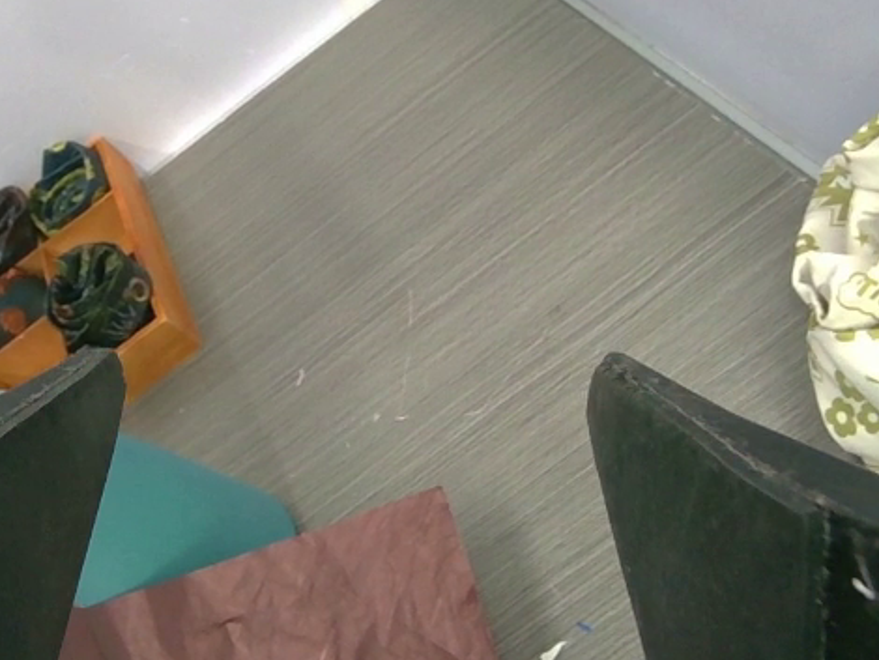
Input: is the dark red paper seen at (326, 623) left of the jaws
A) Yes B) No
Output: A
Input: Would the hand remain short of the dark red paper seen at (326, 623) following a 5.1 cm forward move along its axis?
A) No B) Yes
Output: A
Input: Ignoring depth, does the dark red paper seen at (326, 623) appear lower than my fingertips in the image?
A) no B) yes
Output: B
